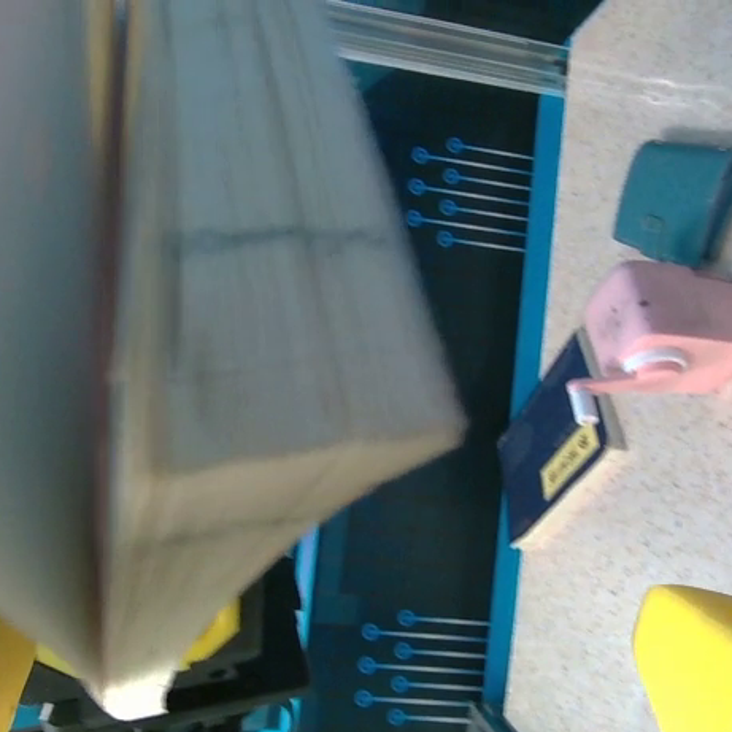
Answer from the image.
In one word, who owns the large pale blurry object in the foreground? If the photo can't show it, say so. Unknown
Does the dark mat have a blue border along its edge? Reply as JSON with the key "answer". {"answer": "yes"}
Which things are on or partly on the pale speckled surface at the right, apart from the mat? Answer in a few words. teal case, pink object with a crank, navy book-like item, yellow object
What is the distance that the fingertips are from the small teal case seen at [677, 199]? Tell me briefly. Roughly 439 millimetres.
